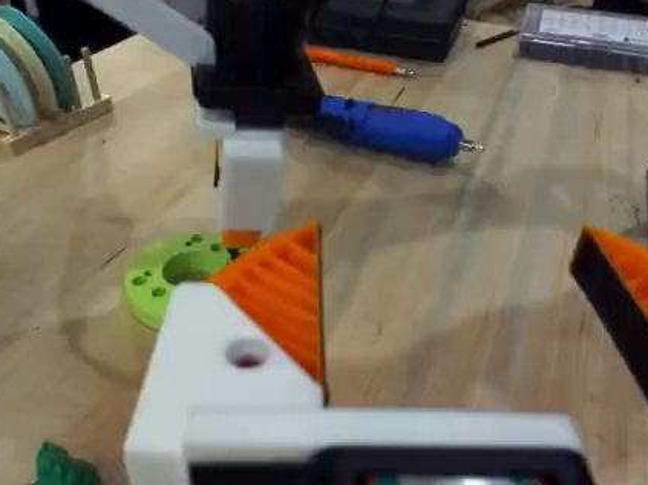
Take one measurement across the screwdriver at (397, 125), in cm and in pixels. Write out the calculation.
Physical size ≈ 4.3 cm
Edge pixels: (391, 153), (402, 109)
Apparent size = √((402 − 391)² + (153 − 109)²) = 45 px
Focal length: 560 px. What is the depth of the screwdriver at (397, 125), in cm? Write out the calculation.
Distance from the camera = focal length × physical size ÷ apparent size = 560 × 4.3 ÷ 45 = 53.5 cm
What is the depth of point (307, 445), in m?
0.10
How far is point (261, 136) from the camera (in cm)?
32.1
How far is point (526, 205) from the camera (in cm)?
49.9
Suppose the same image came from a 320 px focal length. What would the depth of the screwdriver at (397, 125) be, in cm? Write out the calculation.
Distance from the camera = focal length × physical size ÷ apparent size = 320 × 4.3 ÷ 45 = 30.6 cm
